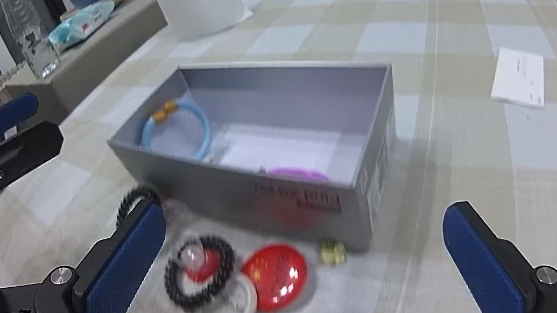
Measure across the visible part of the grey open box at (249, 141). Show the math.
Physical span ≈ 11.7 cm
Endpoints: (236, 227), (261, 63)
Span in the image = √((261 - 236)² + (227 - 63)²) = 166 px
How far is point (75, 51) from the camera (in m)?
0.503
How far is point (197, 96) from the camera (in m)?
0.287
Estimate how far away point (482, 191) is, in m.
0.185
